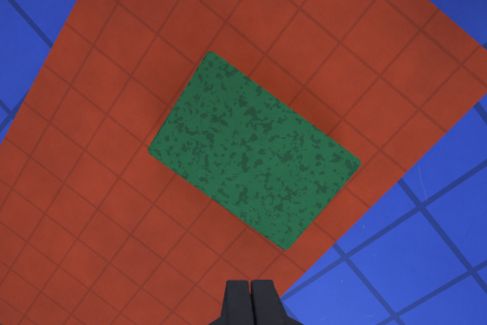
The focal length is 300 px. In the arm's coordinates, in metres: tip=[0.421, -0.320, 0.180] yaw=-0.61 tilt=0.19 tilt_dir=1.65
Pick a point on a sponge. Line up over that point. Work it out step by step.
Sponge: at (251, 152)
Spot straight below the gripper: (253, 215)
Error right in the image ≈ -0.001 m
Error up in the image ≈ 0.043 m
Image right, in the arm's axes = (cos(yaw), sin(yaw)) = (cos(-0.61), sin(-0.61)) = (0.820, -0.573)
Image up, in the arm's axes = (-sin(yaw), cos(yaw)) = (0.573, 0.820)
Move = error right * image right + error up * image up = -0.001 * (0.820, -0.573) + 0.043 * (0.573, 0.820) = (0.024, 0.036) m
Target = tip + move = (0.421, -0.320) + (0.024, 0.036) = (0.445, -0.284) m
Distance to move = sqrt(0.024^2 + 0.036^2) = 0.043 m
Already lined up (within 0.02 m)? 0.043 >= 0.02, so no
